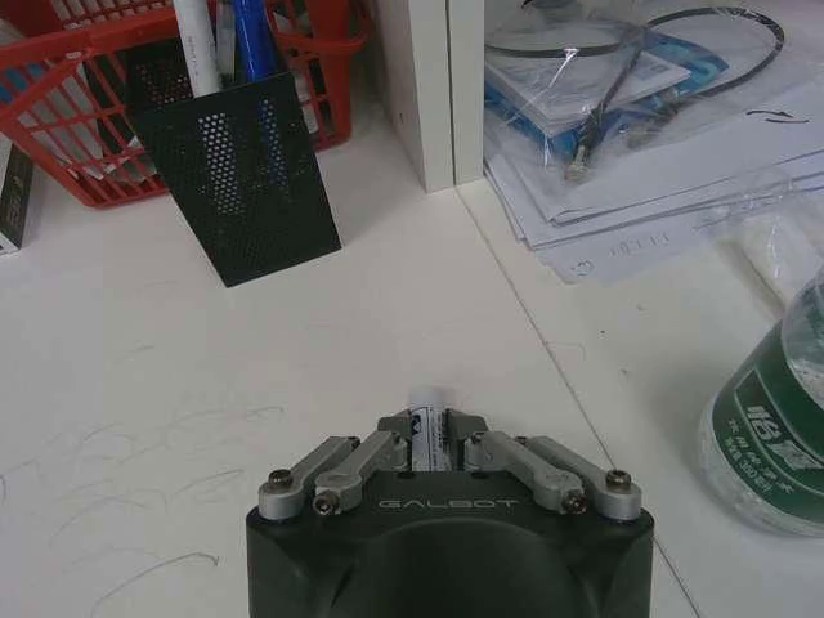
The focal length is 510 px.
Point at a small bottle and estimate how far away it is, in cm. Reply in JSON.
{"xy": [762, 425], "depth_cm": 15.8}
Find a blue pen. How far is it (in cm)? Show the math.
Position in the image: (250, 44)
Edge pixels: (239, 42), (271, 35)
Size in pixels = √((271 − 239)² + (42 − 35)²) = 33 px
True size ≈ 1.5 cm
Distance from the camera = focal length × true size ÷ size in pixels = 510 × 1.5 ÷ 33 = 23.2 cm
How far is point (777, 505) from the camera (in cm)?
16.8
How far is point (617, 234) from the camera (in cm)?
28.3
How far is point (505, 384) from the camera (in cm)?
23.8
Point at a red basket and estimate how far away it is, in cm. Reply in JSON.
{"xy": [61, 76], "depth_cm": 25.7}
